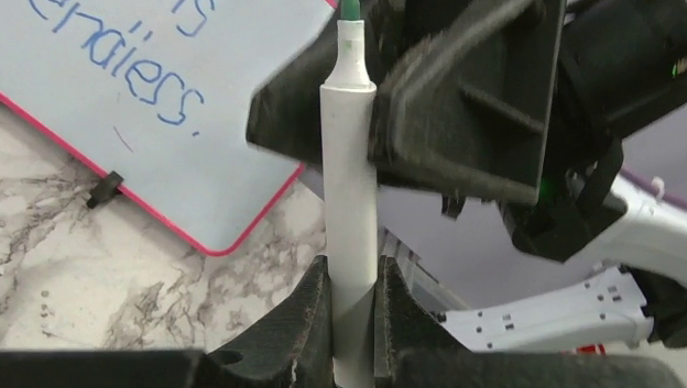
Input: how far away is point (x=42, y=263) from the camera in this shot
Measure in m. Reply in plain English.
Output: Point (x=42, y=263) has a depth from the camera of 0.426m.
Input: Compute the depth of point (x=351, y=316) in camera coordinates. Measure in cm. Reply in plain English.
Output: The range from the camera to point (x=351, y=316) is 11.6cm.
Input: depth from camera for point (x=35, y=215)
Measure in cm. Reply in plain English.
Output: The camera is separated from point (x=35, y=215) by 44.7cm.
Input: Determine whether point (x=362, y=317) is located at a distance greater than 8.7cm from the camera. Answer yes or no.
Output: yes
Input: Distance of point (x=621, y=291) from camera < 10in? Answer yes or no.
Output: no
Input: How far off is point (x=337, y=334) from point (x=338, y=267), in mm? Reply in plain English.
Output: The segment joining point (x=338, y=267) and point (x=337, y=334) has a length of 18mm.
